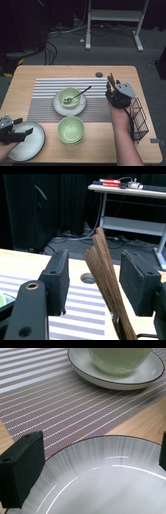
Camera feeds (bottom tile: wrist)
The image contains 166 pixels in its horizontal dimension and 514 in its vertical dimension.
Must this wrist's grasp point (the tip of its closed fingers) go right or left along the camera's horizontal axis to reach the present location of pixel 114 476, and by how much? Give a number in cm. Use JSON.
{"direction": "right", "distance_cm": 1.9}

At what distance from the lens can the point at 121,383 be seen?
222mm

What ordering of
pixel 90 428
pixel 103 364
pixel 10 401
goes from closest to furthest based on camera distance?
pixel 90 428
pixel 10 401
pixel 103 364

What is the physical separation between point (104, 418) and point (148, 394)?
0.353 ft

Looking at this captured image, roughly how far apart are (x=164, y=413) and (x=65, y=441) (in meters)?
0.166

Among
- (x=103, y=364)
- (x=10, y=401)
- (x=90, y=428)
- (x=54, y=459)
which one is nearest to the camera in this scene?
(x=54, y=459)

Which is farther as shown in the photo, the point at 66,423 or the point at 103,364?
the point at 103,364

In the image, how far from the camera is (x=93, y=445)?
14.7 cm

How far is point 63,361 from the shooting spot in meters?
0.312

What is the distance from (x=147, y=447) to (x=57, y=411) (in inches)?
5.17

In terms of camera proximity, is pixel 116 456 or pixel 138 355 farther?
pixel 138 355

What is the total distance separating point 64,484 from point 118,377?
21.7 centimetres

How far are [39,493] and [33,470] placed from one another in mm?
35

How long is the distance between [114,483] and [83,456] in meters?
0.043

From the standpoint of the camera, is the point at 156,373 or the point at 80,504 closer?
the point at 80,504

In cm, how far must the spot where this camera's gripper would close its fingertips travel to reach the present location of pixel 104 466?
5.3

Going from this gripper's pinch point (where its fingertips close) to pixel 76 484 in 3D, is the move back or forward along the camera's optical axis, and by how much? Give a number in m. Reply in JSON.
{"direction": "forward", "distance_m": 0.032}

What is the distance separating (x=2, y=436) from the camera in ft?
0.609

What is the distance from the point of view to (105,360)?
0.794 feet

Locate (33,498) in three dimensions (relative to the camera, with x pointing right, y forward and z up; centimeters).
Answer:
(-3.3, 10.2, -4.5)

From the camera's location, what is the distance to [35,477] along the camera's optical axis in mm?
87

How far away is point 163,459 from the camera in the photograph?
3.66 inches

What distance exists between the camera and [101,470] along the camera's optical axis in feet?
0.509

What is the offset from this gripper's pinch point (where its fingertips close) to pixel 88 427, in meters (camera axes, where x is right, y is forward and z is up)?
(-0.006, 0.091, 0.012)

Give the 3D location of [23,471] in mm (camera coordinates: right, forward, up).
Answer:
(-29, 74, -20)

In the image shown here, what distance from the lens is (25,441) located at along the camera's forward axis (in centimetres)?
8.3

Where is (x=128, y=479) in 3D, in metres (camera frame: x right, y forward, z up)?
(0.047, 0.154, -0.051)
